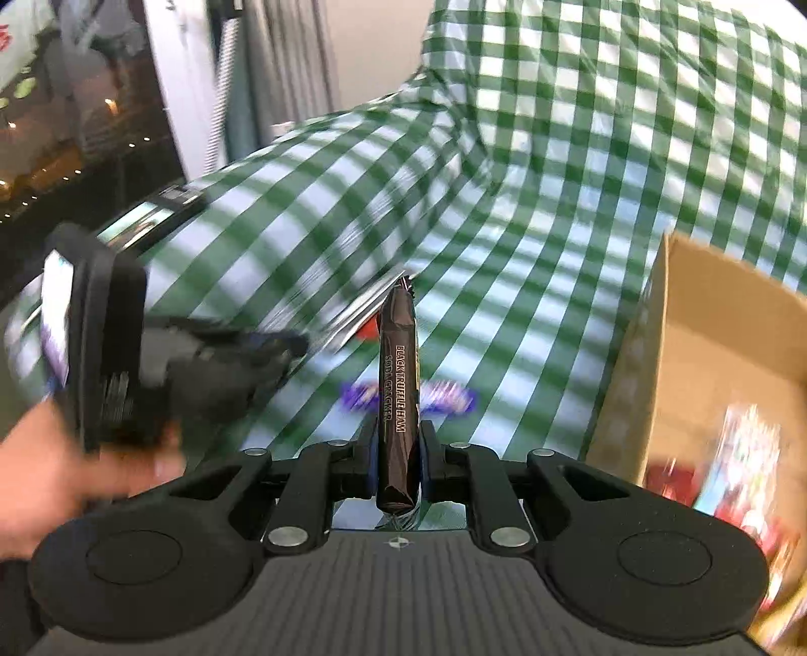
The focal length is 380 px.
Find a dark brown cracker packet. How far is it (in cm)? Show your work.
Position in the image: (399, 372)
Opposite edges: (380, 395), (418, 395)
Span in pixels = 418 - 380 = 38 px
Actual span ~ 1.4 cm
Distance = focal length * actual span / span in pixels = 380 * 1.4 / 38 = 14.0 cm
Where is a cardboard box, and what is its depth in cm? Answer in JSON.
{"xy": [715, 335], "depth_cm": 31.4}
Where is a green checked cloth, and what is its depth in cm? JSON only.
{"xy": [550, 135], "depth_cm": 47.2}
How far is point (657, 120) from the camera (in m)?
0.369
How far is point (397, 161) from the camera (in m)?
0.433
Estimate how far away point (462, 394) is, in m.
0.343
